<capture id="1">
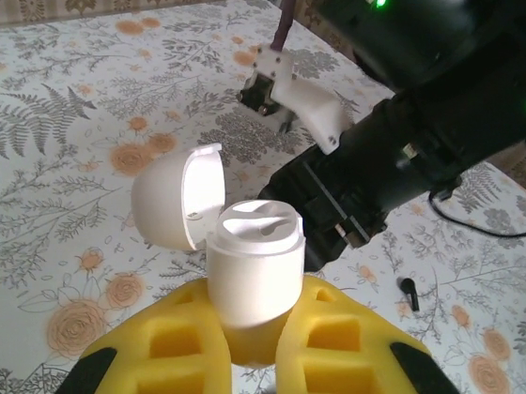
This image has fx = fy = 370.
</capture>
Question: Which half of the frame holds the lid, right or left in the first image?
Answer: Left

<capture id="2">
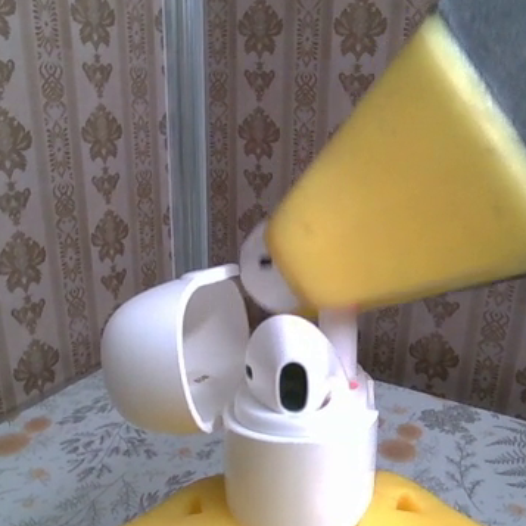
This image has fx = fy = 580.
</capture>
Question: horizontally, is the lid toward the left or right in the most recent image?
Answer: Left

